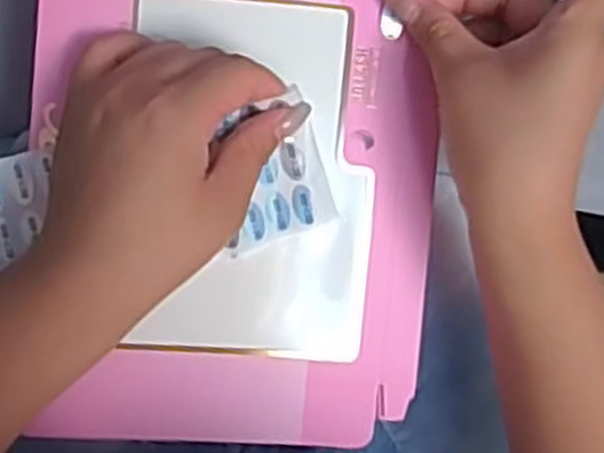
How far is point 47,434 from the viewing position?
39.1 cm

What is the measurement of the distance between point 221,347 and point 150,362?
0.032 m

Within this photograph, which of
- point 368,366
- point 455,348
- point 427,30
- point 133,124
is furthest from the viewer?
point 455,348

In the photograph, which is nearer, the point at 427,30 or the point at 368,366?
the point at 427,30

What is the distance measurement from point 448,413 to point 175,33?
23.5 cm

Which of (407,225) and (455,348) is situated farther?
(455,348)

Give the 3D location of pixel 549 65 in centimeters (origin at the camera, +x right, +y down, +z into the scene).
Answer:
(9.4, -6.1, 34.3)

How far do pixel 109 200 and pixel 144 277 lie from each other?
3.2 centimetres

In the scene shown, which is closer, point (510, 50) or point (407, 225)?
point (510, 50)

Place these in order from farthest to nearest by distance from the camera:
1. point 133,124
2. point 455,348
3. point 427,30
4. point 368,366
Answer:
point 455,348 > point 368,366 > point 427,30 > point 133,124

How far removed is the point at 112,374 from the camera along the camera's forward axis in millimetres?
396

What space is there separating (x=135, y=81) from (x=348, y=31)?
0.105 metres

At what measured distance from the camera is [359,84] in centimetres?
39.7

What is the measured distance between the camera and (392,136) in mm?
401

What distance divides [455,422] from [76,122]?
0.251 m

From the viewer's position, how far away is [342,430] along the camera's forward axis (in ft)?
1.365

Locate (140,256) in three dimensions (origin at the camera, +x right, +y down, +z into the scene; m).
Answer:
(-0.059, 0.011, 0.330)

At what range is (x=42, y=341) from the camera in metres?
0.331

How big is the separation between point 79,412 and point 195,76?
158 mm

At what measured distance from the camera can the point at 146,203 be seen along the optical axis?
1.064ft

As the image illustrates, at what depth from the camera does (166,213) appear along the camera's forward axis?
329mm

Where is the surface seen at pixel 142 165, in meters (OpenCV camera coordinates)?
(-0.057, -0.022, 0.322)

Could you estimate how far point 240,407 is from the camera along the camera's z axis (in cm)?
41.2
